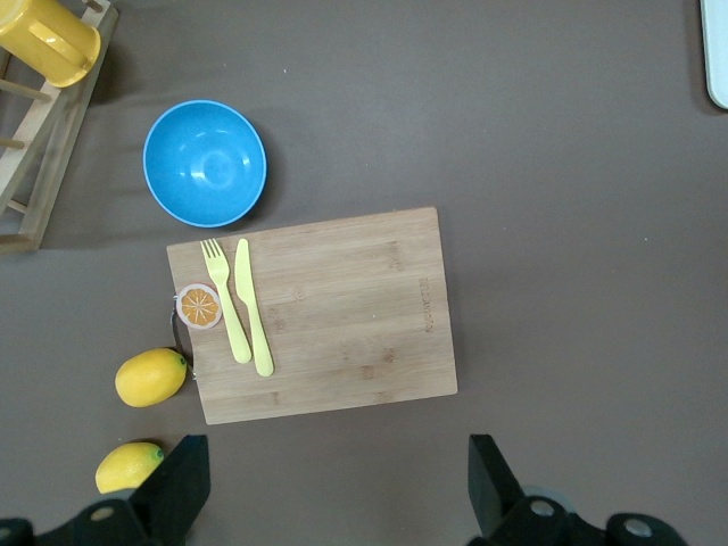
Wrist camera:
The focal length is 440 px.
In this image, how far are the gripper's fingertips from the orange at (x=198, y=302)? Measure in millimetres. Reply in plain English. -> The orange at (x=198, y=302) is located 427 mm from the end effector's fingertips.
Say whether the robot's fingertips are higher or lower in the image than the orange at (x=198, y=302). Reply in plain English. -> The robot's fingertips are lower in the image.
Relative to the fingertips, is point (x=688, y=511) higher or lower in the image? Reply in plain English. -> Point (x=688, y=511) is lower in the image.
